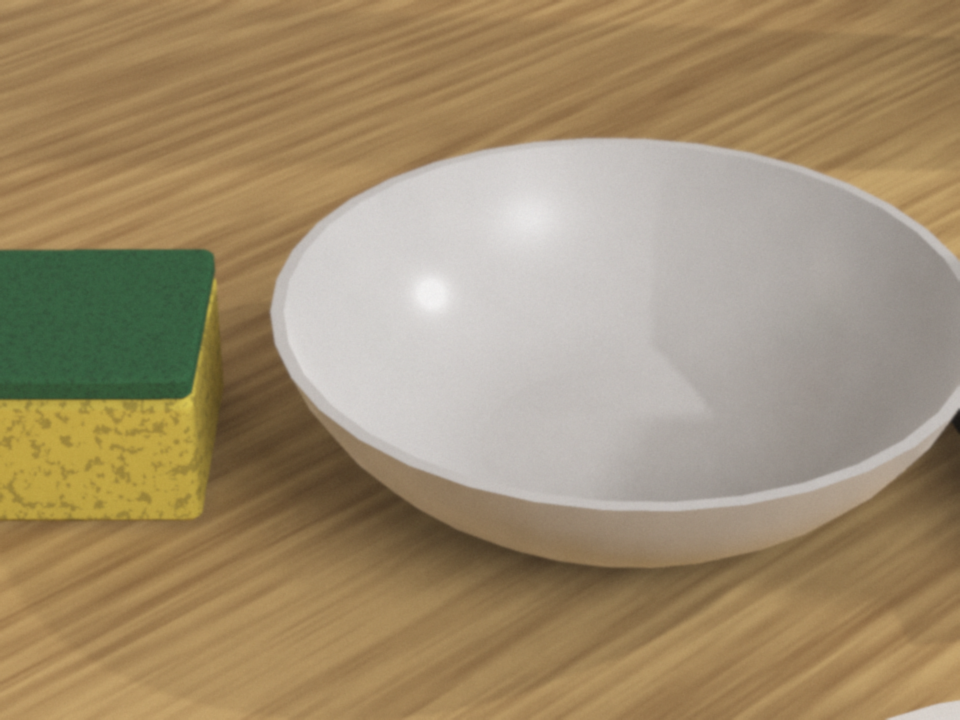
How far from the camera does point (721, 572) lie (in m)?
0.486

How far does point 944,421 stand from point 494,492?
0.097m

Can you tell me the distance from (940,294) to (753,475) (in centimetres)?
6.1

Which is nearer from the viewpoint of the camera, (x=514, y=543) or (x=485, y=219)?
(x=514, y=543)

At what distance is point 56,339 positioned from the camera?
19.38 inches

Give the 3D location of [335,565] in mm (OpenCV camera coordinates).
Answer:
(-32, 46, 488)

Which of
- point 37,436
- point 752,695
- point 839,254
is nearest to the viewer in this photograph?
point 752,695

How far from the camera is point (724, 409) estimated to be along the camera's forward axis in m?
0.533

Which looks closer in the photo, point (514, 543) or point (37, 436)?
point (514, 543)

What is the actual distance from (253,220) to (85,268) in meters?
0.107

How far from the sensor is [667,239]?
56.4cm

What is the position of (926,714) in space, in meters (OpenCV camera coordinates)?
(0.071, 0.056, 0.350)

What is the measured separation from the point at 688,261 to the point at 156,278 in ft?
0.450

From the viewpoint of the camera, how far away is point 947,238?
0.612 m

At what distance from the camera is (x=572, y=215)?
0.565 m

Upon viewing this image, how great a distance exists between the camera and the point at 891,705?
0.449 m

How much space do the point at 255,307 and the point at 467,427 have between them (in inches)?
3.31

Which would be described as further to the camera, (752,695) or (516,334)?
(516,334)

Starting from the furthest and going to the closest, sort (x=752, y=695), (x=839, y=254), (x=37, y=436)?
(x=839, y=254)
(x=37, y=436)
(x=752, y=695)

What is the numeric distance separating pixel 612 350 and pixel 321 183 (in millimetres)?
126

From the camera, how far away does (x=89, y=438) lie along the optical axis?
48.7 cm

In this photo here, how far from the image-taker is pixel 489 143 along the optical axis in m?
0.660

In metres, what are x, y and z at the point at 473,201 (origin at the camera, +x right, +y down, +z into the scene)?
(-0.002, -0.040, 0.558)
